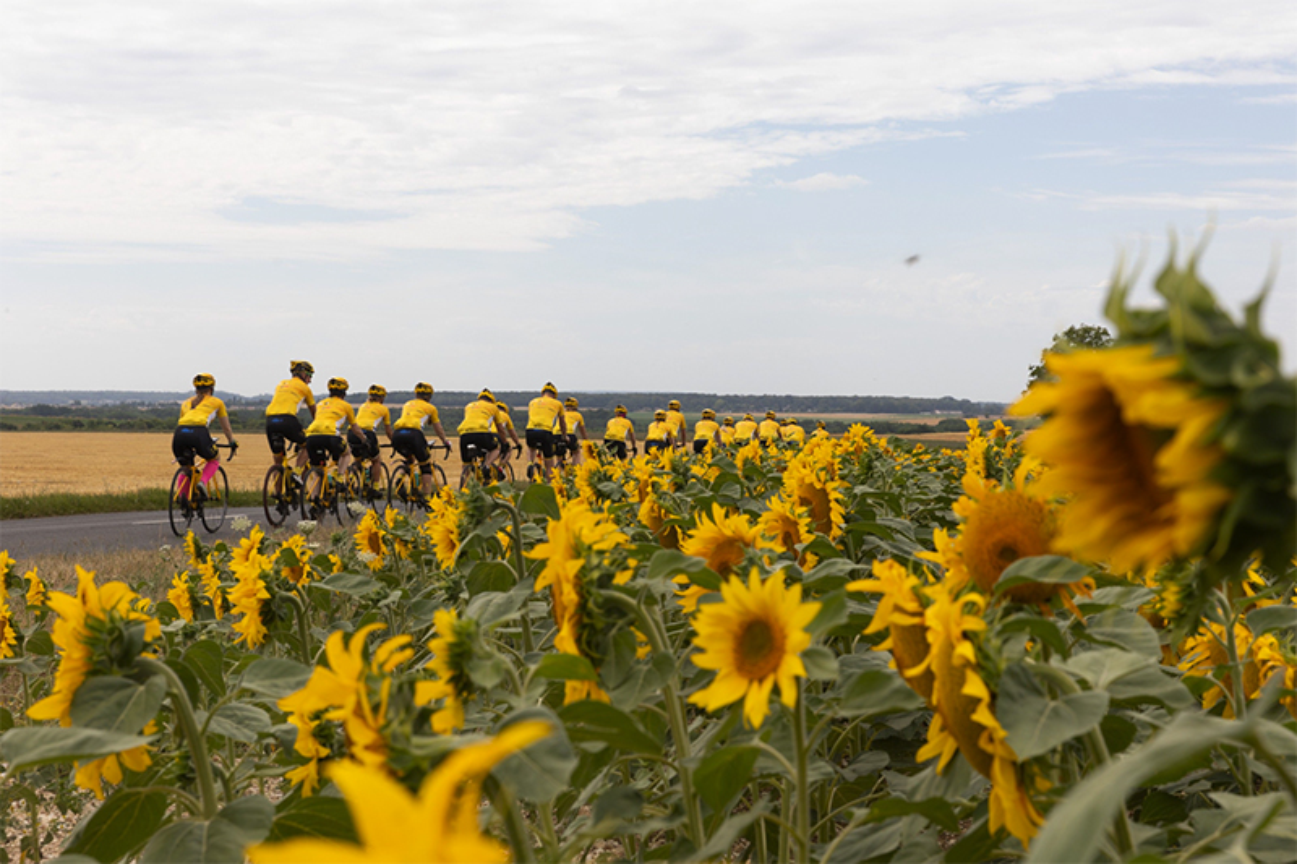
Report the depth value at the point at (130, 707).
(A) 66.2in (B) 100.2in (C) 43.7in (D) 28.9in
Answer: A
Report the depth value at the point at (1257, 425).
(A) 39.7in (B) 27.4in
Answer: A
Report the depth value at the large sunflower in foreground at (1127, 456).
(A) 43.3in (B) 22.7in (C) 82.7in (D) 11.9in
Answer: A
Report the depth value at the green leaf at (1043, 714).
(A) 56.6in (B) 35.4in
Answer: A
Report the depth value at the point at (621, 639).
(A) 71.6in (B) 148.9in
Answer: A
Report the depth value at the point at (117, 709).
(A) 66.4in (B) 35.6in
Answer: A
